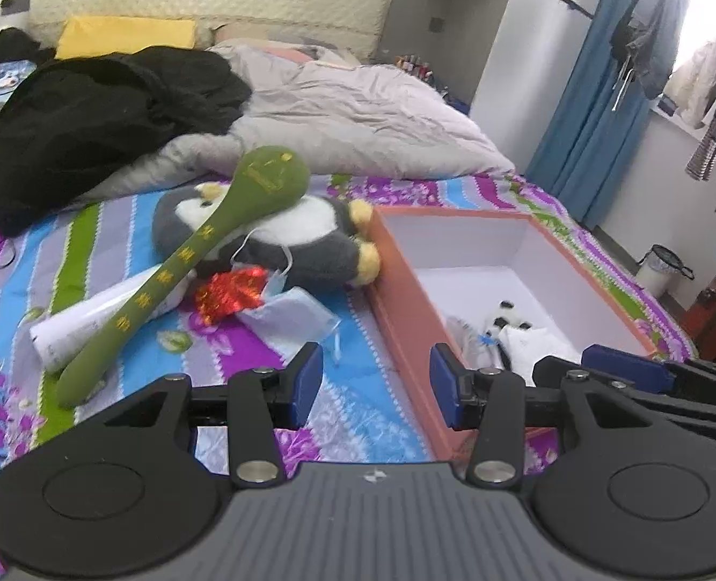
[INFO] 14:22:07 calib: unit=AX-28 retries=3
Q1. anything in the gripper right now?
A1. No, nothing held

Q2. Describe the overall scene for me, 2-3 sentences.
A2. A bedroom seen from behind a black robotic gripper, with a bed covered in a colourful striped and floral sheet. On it are a plush toy, a long green club-shaped item, a white roll, a shiny red item and an open box with a few things inside. Rumpled bedding lies at the back, and a blue curtain hangs on the right.

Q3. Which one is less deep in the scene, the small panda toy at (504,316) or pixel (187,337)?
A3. Pretty sure it's pixel (187,337).

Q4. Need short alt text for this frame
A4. Robot grippers facing a cluttered bed

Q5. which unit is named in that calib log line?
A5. The calib line names unit AX-28.

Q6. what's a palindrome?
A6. A palindrome is a word or phrase that reads the same forwards and backwards, like "level".

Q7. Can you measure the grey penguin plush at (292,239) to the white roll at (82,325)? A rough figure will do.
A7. Close to 28 centimeters.

